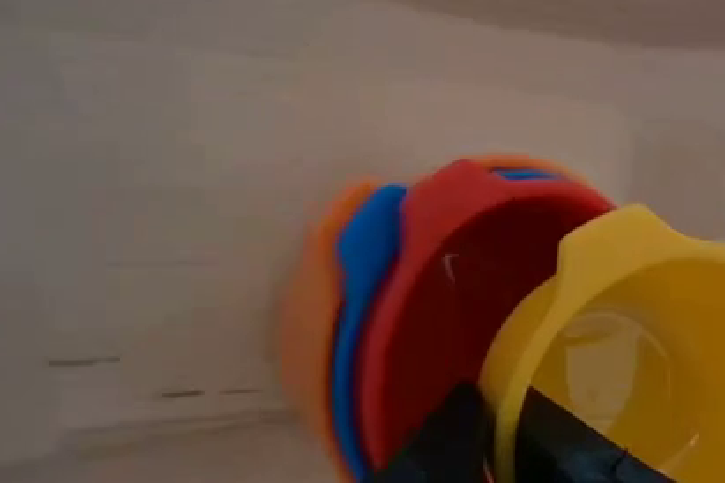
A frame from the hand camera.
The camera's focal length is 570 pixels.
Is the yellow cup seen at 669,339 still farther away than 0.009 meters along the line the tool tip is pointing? Yes
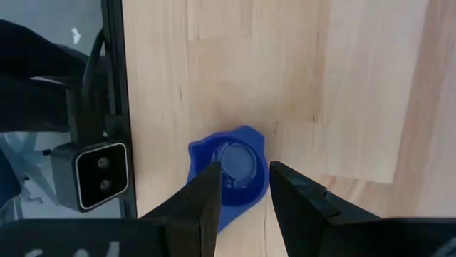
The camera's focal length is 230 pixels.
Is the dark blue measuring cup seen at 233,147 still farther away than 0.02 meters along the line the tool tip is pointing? Yes
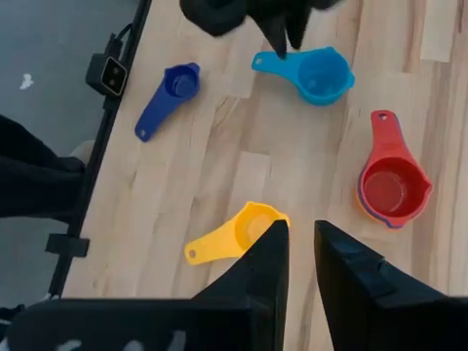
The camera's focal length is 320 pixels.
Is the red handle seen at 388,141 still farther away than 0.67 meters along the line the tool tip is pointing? No
